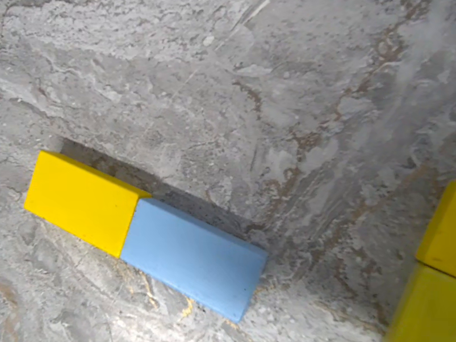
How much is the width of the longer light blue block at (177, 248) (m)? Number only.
0.030

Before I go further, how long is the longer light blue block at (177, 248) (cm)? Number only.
6.0

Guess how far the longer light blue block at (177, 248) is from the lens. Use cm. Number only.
16.5

